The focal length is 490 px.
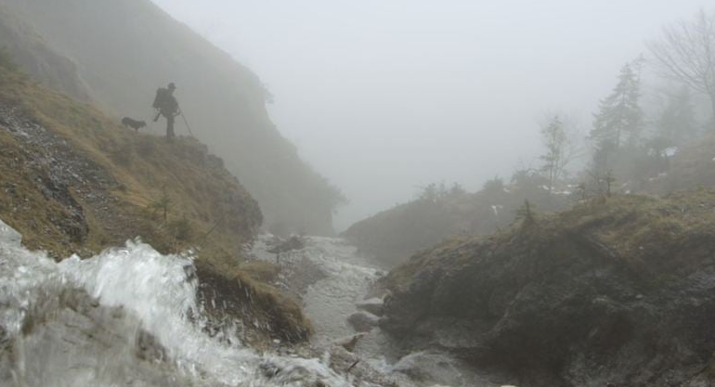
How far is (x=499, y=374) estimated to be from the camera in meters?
13.5

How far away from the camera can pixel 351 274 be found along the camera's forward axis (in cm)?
2546

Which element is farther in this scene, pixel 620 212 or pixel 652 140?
pixel 652 140

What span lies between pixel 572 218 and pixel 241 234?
15390mm

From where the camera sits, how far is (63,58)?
119ft

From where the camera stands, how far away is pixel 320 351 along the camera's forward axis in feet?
41.6

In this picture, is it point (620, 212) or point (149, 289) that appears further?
point (620, 212)

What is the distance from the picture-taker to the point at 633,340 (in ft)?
38.7

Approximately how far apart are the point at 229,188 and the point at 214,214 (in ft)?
12.0

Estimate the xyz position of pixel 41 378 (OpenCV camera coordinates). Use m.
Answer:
(-2.99, 1.73, 4.85)

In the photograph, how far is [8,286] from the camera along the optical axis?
5.72 metres

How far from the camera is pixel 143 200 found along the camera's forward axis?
15.8 metres

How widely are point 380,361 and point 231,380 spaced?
30.3 feet

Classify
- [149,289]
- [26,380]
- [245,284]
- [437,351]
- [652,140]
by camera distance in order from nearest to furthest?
[26,380], [149,289], [245,284], [437,351], [652,140]

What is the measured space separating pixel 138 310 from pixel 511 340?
10.2 m

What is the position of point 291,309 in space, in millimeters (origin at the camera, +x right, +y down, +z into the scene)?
(-1808, 3134, 13832)

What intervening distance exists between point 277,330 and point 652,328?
888 cm

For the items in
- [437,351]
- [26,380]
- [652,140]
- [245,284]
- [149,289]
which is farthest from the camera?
[652,140]

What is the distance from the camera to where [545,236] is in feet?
49.9

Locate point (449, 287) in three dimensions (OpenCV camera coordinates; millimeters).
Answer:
(3088, 3067, 16677)

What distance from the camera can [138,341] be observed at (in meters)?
6.13

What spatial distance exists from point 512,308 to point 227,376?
10.1m

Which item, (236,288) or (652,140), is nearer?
(236,288)
